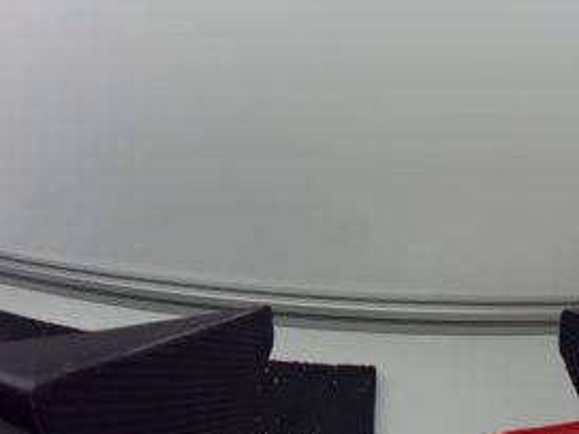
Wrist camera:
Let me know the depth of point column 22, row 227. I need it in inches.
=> Point column 22, row 227 appears at a camera distance of 29.7 inches.
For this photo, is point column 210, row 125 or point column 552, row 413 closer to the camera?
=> Between point column 552, row 413 and point column 210, row 125, the nearer to the camera turns out to be point column 552, row 413.
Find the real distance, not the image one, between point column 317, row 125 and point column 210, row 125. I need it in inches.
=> In the real scene, point column 317, row 125 and point column 210, row 125 are separated by 5.4 inches, point to point.
